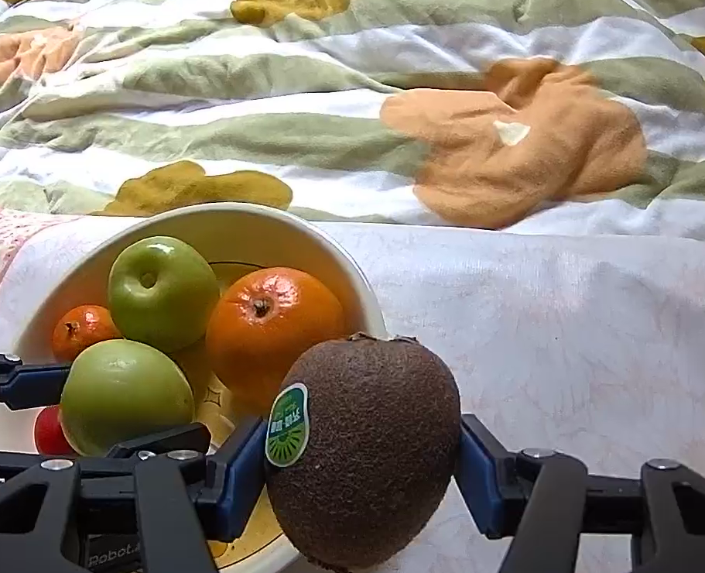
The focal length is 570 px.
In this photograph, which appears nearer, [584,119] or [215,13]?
[584,119]

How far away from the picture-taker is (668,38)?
57.2 cm

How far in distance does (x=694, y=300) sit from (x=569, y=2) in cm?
54.2

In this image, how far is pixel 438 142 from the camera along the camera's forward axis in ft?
1.852

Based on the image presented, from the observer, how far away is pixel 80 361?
0.211 metres

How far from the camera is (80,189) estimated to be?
0.696 metres

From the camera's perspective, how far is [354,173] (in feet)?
1.898

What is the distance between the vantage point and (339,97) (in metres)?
0.639

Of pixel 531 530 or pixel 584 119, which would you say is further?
pixel 584 119

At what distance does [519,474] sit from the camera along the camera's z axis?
99 millimetres

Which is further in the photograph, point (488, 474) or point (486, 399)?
point (486, 399)

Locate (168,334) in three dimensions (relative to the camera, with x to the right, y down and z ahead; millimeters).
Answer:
(-82, 21, 247)

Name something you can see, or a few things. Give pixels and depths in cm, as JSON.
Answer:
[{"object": "brown kiwi", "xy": [364, 449], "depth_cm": 11.5}, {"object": "small red fruit", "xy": [47, 430], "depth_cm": 23.4}, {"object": "cream bowl", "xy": [347, 272], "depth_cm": 24.3}, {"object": "green apple", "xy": [159, 287], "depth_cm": 24.1}]

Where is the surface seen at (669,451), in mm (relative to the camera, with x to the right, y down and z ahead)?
(128, 66, 201)

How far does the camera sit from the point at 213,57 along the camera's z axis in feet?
2.483

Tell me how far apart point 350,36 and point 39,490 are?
72.4 centimetres

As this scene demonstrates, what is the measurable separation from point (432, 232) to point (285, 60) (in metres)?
0.510

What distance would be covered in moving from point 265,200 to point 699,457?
1.564 ft
